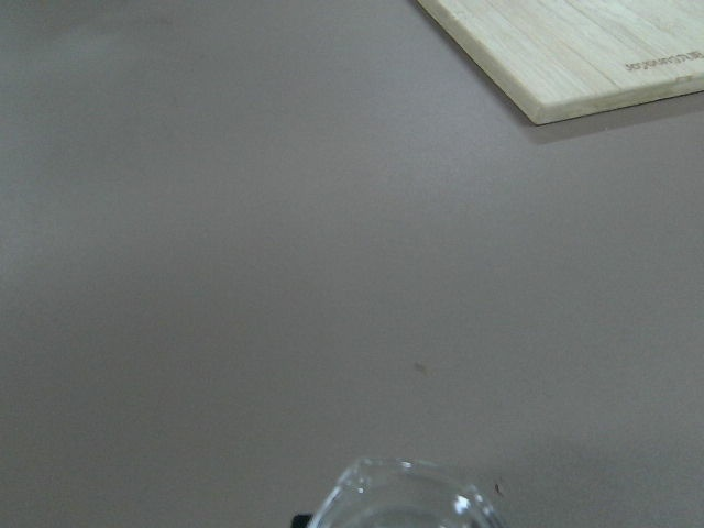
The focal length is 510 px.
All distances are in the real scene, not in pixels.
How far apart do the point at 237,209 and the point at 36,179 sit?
13.8 cm

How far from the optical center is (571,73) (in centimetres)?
37.5

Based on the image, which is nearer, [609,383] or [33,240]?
[609,383]

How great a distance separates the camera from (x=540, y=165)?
0.333 m

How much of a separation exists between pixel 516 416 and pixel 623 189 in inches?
6.93

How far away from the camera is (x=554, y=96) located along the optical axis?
35.5cm

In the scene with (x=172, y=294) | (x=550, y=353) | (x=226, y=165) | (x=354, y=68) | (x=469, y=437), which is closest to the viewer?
(x=469, y=437)

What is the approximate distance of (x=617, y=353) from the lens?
242 millimetres

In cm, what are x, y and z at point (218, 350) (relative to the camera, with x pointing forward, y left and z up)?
(24.6, 6.5, -4.3)

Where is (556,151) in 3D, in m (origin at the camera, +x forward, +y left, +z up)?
(0.342, -0.136, 0.075)

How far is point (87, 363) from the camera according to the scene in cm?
24.1

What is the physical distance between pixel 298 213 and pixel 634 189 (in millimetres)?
209

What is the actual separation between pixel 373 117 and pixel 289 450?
0.809ft

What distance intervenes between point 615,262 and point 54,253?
12.32 inches

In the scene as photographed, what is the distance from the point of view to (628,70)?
37.5cm

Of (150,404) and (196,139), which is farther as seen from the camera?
(196,139)

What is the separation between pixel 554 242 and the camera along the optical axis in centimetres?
28.9

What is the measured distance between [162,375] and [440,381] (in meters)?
0.129

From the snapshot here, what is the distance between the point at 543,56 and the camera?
39.1 cm

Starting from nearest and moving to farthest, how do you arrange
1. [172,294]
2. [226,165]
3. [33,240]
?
[172,294] → [33,240] → [226,165]

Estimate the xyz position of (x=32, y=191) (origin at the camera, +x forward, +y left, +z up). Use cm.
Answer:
(32.2, 20.4, 4.5)

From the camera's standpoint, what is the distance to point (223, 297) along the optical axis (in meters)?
0.267

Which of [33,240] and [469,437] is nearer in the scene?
[469,437]
